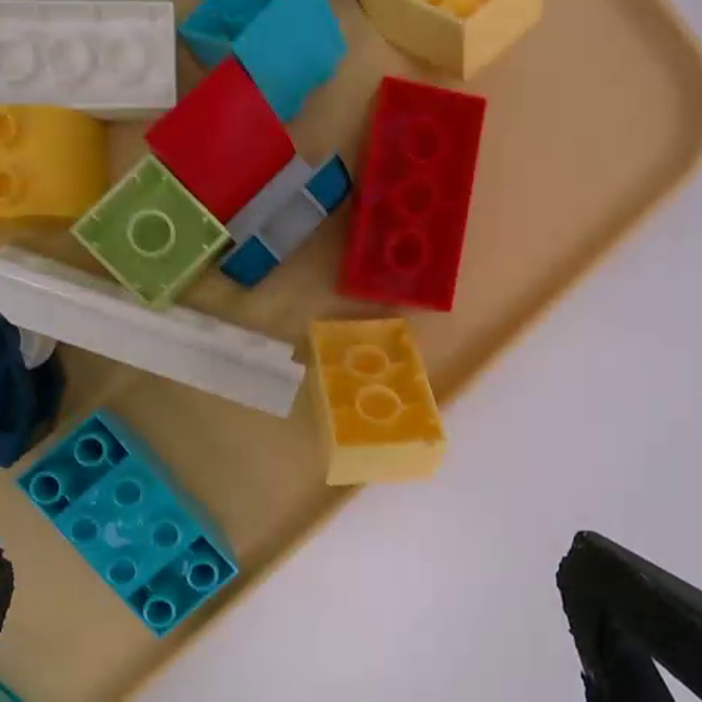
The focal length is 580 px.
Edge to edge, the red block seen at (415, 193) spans 3.4 cm.
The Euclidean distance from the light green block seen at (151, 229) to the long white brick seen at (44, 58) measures 6.1 cm.
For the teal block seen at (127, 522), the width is 3.4 cm.
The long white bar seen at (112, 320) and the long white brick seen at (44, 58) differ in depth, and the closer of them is the long white bar.
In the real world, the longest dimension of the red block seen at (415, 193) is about 6.6 cm.
